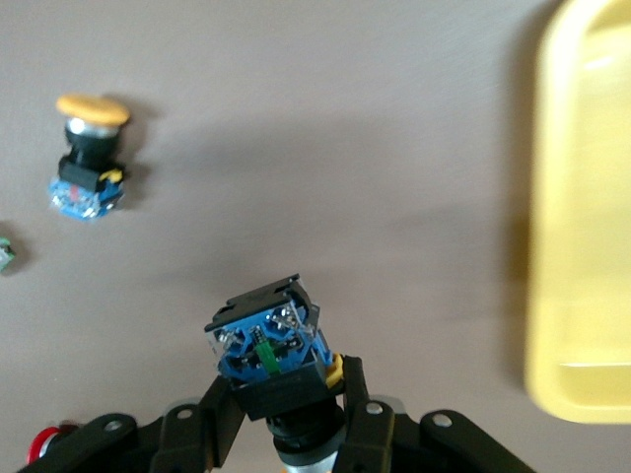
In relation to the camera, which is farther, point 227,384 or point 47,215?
point 47,215

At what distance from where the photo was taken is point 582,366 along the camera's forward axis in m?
0.27

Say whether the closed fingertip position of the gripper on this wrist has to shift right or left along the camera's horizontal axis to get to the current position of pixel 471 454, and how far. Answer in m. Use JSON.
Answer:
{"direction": "right", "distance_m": 0.049}

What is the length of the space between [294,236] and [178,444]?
0.18 meters

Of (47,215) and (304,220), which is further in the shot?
(47,215)

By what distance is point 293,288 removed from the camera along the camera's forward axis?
145 millimetres

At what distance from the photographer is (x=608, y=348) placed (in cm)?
26.3

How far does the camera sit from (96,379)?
0.34 metres

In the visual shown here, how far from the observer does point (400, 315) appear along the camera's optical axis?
0.901ft

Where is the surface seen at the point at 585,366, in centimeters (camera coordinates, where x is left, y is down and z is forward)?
(-18.9, 9.0, 26.7)

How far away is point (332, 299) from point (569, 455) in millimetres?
225

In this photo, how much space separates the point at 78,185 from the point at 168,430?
19.5 cm

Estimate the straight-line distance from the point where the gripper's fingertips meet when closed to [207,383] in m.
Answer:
0.19

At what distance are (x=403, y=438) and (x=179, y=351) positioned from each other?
24.8 cm

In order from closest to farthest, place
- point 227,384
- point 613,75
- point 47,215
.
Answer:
point 227,384
point 613,75
point 47,215

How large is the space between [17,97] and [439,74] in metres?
0.28

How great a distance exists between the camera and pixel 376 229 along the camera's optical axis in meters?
0.26

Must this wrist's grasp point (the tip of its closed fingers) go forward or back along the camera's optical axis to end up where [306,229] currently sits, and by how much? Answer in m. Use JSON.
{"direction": "forward", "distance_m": 0.099}

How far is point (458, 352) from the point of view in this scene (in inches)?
10.95

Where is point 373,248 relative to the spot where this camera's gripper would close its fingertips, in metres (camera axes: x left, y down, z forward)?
(-0.049, -0.052, 0.097)

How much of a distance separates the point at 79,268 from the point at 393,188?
0.25 meters

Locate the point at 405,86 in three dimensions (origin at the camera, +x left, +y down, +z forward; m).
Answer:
(-0.052, -0.090, 0.224)

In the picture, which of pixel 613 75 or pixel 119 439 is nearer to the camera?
pixel 119 439

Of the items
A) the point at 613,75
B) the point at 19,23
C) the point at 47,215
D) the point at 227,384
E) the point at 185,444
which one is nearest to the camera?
the point at 185,444

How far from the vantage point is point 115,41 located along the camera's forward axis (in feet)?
0.78

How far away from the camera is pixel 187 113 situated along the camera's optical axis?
0.810 ft

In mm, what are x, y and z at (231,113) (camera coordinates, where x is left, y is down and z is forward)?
(55, -80, 243)
